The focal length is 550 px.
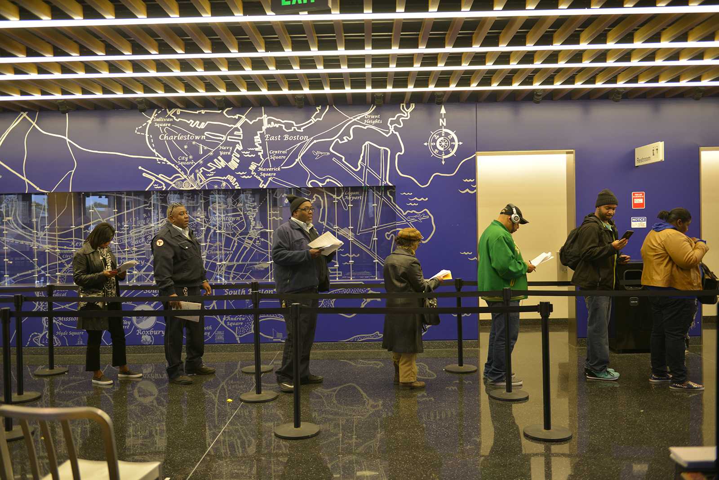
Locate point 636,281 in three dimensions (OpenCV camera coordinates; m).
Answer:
(2.98, 0.45, 5.88)

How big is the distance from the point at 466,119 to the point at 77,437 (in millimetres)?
6103

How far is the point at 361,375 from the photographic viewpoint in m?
6.22

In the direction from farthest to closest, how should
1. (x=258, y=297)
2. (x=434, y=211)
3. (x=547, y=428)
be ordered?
(x=434, y=211) → (x=258, y=297) → (x=547, y=428)

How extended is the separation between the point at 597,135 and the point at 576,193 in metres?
0.90

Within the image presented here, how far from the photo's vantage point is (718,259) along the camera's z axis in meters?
9.08

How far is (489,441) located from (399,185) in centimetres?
435

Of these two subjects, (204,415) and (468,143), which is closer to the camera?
(204,415)

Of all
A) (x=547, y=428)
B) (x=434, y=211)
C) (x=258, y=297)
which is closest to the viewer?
(x=547, y=428)

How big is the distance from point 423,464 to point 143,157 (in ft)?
19.8

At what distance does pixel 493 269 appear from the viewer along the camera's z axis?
5457 mm

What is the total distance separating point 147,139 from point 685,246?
6.86 meters

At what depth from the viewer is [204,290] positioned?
7797 mm

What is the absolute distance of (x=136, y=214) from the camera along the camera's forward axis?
7.87m

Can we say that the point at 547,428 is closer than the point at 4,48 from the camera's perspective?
Yes

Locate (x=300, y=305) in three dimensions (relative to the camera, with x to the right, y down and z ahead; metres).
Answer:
(-0.46, 0.51, 4.22)

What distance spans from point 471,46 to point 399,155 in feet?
7.70

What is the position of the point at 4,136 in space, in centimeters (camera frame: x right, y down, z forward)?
(-511, -148, 785)

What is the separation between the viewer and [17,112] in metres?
7.87

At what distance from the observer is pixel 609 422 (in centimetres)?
448

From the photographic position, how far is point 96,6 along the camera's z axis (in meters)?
4.53

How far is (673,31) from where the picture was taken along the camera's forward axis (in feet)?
17.5
